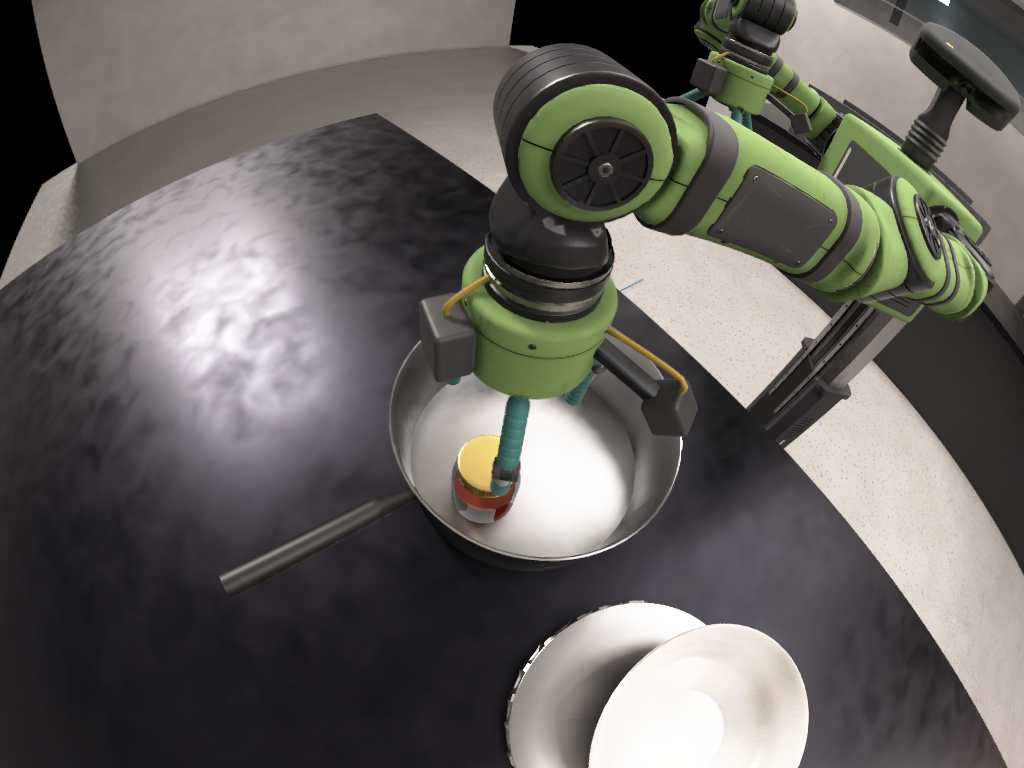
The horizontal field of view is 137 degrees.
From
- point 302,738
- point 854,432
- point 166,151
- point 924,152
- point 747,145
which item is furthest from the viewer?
point 166,151

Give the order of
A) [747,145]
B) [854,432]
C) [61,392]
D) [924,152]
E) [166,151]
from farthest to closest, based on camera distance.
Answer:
[166,151], [854,432], [61,392], [924,152], [747,145]

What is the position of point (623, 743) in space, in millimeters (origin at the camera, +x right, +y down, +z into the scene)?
(107, 344, 300)

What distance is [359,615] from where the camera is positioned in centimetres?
37.7

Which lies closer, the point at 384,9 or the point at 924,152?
the point at 924,152

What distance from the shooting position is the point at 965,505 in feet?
5.395

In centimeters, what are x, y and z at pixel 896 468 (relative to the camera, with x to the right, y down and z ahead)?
(222.4, 48.9, 174.5)

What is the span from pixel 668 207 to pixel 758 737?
0.507 metres

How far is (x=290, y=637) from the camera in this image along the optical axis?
34.8cm

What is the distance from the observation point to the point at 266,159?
0.873 m

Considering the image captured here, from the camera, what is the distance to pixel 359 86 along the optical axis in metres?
3.815

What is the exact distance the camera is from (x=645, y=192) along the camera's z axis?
144mm

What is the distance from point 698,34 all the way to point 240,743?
115.1 centimetres

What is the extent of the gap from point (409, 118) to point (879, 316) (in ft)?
12.570

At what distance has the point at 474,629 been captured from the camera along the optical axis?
387 millimetres

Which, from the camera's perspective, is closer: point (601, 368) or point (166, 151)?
point (601, 368)

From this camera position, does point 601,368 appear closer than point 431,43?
Yes

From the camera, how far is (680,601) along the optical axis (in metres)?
0.423

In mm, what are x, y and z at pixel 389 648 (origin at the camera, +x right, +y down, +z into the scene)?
(-123, 265, 363)

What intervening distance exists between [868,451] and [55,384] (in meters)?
3.105

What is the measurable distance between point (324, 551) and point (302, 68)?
20.776 feet

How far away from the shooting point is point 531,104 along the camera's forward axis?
0.118 m

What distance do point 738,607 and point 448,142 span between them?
345.5 centimetres
